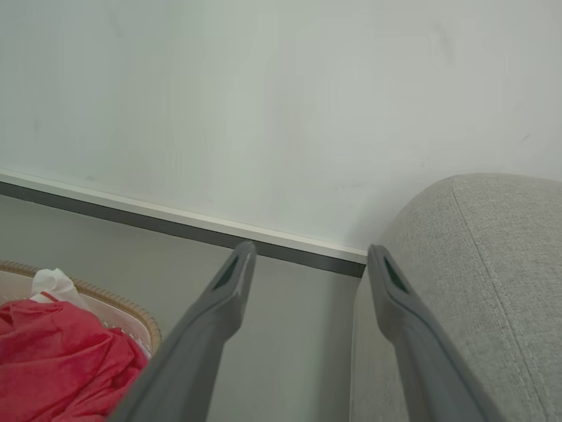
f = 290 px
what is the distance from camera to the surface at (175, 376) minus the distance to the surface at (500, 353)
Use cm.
-7.1

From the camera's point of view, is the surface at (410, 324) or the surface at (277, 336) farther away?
surface at (277, 336)

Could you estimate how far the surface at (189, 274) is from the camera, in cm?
54.2

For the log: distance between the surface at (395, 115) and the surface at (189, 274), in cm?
44.0

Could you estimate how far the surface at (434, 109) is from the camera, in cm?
37.7

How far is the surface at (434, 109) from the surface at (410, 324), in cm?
39.4

